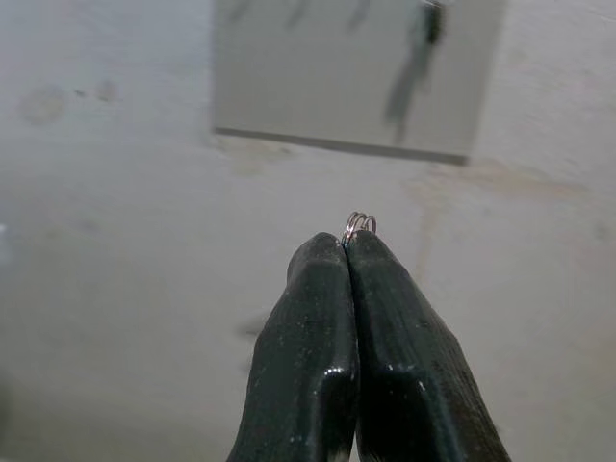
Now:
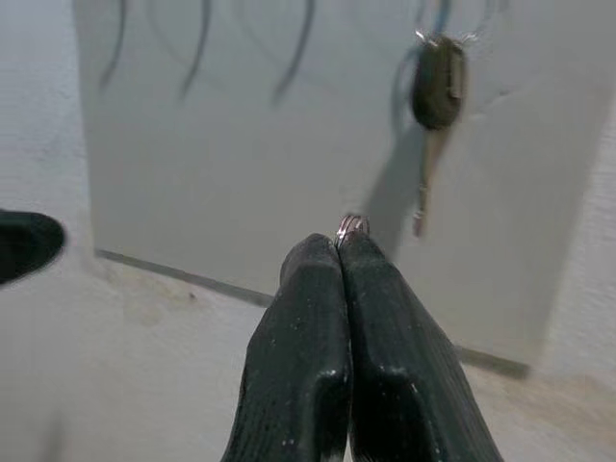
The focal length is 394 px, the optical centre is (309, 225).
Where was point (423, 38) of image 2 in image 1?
out of view
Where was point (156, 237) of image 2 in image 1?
[262, 115]
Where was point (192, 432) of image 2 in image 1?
[278, 242]
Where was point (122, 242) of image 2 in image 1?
[235, 121]
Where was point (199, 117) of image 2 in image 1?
[300, 39]
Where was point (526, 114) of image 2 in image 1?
[470, 35]
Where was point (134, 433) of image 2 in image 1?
[232, 254]
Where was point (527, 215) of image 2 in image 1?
[470, 82]
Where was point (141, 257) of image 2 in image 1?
[250, 129]
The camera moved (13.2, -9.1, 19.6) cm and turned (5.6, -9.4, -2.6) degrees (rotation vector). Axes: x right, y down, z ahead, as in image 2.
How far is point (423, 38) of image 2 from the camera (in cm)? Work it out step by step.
Same point in image 1: out of view, so can't triangulate
Estimated depth ≈ 17.2 cm
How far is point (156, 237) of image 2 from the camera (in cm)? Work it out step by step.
Same point in image 1: (262, 115)
Lens distortion: small
Corrected for the turn = (262, 115) rotated by (-5.6, 9.4, 2.6) degrees = (331, 156)
Shift in x = 331 − 156 = 175 px
Pixels from centre = 331 − 309 = 22 px
Depth = (focal length × move right − pixels from centre × move ahead) / shift = (394 × 13.2 − 22 × 19.6) / 175 = (5200.8 − 431.2) / 175 = 4769.6 / 175 = 27.3 cm
